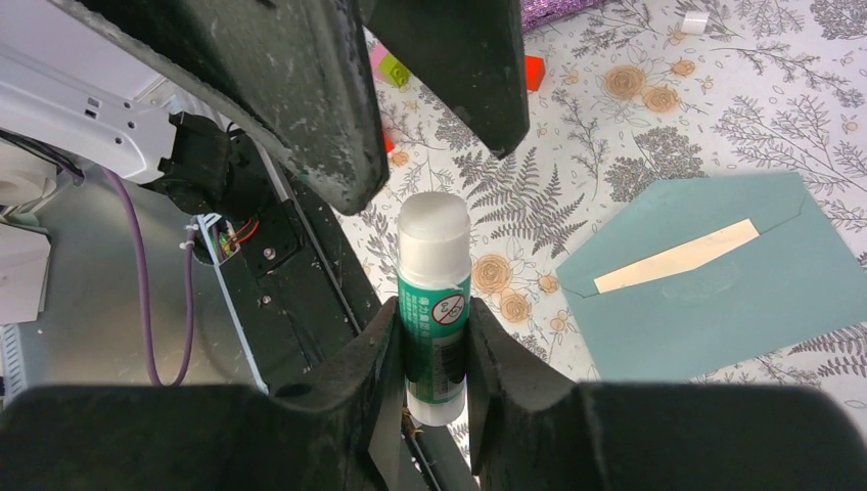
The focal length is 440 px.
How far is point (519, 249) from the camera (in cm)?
43.8
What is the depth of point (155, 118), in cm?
40.5
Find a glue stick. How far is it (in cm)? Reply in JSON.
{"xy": [435, 265], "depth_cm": 10.5}
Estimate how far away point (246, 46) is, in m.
0.076
